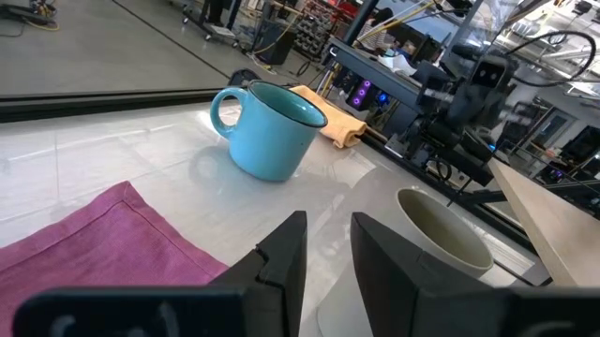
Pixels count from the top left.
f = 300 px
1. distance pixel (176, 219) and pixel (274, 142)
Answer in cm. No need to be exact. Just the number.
14
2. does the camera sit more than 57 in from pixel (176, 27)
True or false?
True.
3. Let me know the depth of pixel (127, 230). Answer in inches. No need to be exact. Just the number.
8
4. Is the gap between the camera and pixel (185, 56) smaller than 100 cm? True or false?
False.
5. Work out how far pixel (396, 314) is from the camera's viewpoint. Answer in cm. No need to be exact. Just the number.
7
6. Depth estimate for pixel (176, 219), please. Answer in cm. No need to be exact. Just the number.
24
